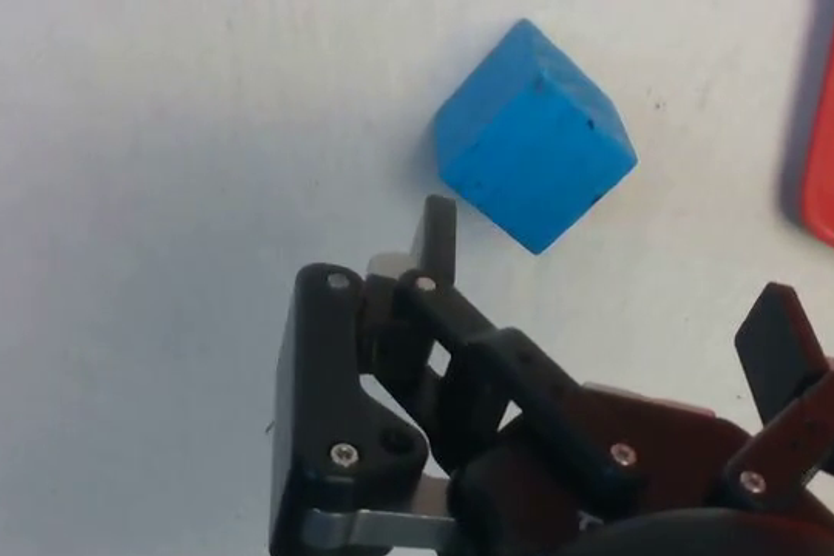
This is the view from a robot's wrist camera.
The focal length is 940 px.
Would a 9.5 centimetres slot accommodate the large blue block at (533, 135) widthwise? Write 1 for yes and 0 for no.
1
